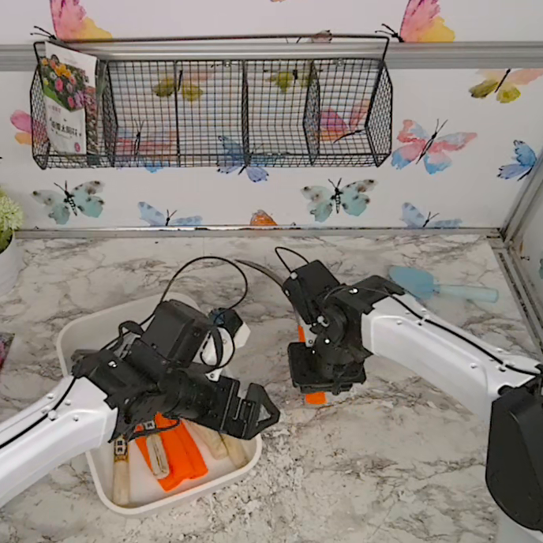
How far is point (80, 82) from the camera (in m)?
0.88
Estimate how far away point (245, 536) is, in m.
0.85
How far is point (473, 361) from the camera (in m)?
0.55
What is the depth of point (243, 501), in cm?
88.4
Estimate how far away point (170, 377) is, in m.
0.67
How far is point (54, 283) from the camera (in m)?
1.16
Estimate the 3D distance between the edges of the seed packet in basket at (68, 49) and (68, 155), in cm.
15.9
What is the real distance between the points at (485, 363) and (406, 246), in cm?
70.4
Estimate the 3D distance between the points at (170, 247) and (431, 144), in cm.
54.0
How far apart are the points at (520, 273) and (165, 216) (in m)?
0.75
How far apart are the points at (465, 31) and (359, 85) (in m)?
0.18
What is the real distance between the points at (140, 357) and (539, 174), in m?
0.92
